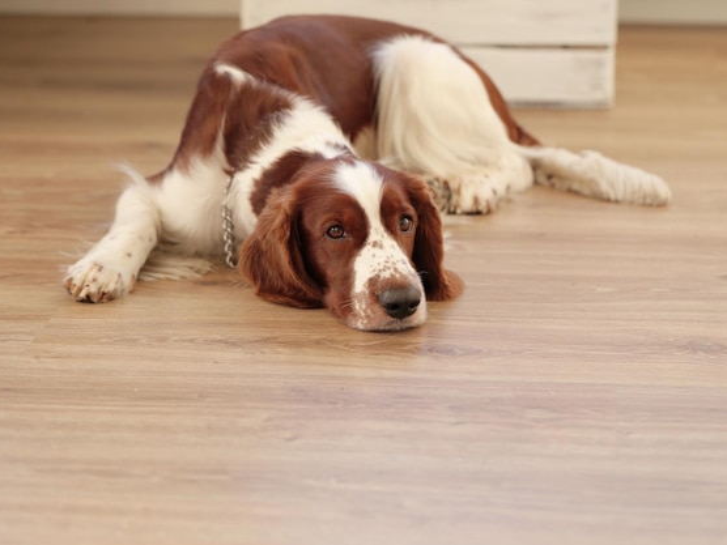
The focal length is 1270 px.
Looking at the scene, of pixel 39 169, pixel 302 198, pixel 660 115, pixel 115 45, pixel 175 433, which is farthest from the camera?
pixel 115 45

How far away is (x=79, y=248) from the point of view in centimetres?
267

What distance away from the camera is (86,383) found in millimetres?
1996

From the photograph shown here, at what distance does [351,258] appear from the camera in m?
2.21

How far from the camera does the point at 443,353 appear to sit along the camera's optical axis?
83.9 inches

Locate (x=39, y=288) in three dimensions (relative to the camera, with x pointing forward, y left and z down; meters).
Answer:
(2.43, 0.62, 0.03)

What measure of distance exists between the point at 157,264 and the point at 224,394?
663mm

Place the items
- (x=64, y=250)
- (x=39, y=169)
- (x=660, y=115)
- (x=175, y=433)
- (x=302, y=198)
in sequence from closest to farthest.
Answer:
(x=175, y=433)
(x=302, y=198)
(x=64, y=250)
(x=39, y=169)
(x=660, y=115)

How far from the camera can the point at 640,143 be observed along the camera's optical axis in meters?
3.61

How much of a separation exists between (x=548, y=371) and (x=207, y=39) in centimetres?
348

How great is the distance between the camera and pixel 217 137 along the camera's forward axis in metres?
2.57

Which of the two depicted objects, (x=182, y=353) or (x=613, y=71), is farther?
(x=613, y=71)

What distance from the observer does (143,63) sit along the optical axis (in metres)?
4.72

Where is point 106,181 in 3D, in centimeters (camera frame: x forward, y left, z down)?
(319, 64, -23)

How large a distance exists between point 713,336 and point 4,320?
1251 mm

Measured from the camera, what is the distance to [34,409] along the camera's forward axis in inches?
74.8

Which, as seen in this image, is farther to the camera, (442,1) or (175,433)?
(442,1)

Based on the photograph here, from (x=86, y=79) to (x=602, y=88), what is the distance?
1.76 metres

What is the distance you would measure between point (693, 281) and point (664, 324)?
0.86 ft

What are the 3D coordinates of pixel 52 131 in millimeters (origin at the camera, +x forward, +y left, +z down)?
(3674, 897, -408)

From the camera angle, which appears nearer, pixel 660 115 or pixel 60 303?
pixel 60 303

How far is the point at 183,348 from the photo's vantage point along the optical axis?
84.3 inches

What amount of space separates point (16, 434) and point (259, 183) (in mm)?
787
